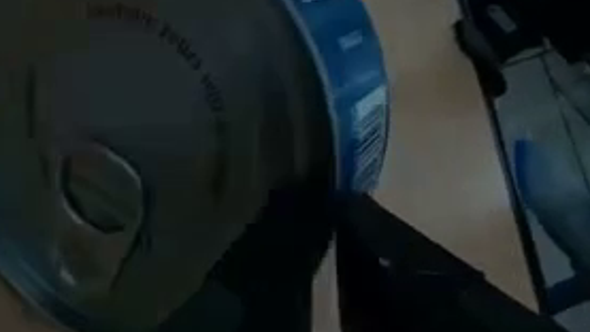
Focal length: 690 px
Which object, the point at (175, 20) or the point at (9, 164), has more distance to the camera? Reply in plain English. The point at (9, 164), by depth.
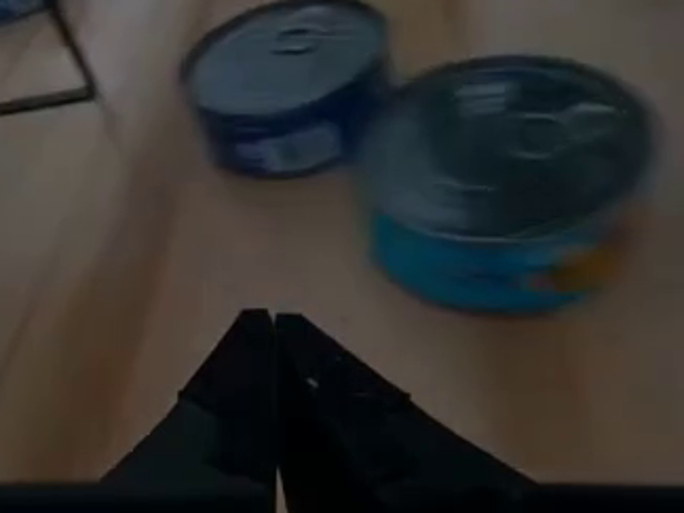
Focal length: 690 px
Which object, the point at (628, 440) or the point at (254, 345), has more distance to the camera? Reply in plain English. The point at (628, 440), by depth.
